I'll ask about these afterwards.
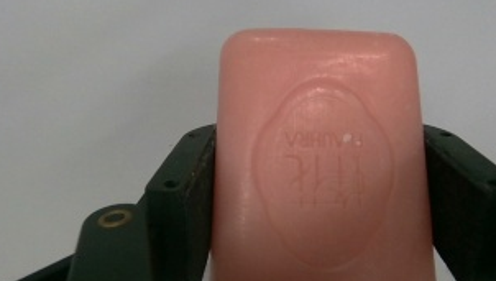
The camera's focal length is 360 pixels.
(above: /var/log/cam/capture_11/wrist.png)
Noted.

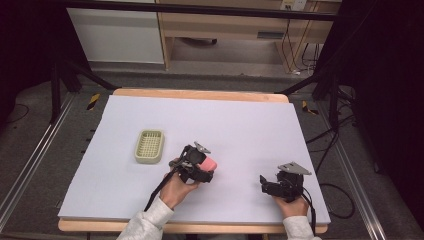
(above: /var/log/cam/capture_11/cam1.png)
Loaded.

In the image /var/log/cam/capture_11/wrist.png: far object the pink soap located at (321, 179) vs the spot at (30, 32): spot at (30, 32)
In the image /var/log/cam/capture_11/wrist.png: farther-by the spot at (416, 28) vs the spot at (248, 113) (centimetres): 8.9
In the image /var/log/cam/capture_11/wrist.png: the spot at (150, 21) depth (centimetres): 17.3
